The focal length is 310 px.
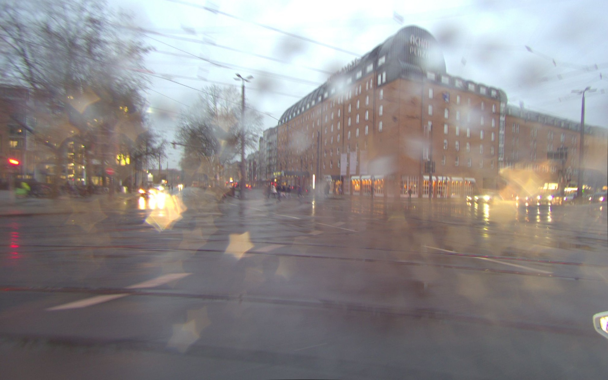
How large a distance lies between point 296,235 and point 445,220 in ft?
28.7

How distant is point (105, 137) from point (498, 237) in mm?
32942

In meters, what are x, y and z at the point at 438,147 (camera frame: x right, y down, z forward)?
(24.09, -7.89, 56.98)

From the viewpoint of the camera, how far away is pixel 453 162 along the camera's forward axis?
59397 mm

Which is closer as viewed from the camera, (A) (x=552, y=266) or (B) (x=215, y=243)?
(A) (x=552, y=266)

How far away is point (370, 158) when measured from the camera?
58777 millimetres

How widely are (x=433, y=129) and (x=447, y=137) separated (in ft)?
12.8

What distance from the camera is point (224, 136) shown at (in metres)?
48.3

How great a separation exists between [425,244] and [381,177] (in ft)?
157

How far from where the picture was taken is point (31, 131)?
2816 cm

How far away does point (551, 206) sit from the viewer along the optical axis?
113 feet

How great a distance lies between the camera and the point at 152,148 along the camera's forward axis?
65.4 m

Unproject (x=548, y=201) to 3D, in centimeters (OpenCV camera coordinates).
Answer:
(2736, 104, 3522)

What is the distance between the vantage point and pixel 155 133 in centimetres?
7650

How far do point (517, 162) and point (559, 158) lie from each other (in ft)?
123

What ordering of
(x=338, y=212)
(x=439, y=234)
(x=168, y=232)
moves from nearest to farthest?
(x=168, y=232), (x=439, y=234), (x=338, y=212)

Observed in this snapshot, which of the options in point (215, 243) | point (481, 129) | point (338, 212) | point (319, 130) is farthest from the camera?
point (319, 130)

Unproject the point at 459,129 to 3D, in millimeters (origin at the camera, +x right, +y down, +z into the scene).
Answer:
(29446, -11633, 59915)

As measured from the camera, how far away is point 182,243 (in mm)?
8017

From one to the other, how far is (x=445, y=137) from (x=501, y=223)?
4855 centimetres

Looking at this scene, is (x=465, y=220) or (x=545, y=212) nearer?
(x=465, y=220)

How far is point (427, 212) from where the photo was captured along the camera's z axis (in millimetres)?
50101

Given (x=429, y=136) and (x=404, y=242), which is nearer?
(x=404, y=242)
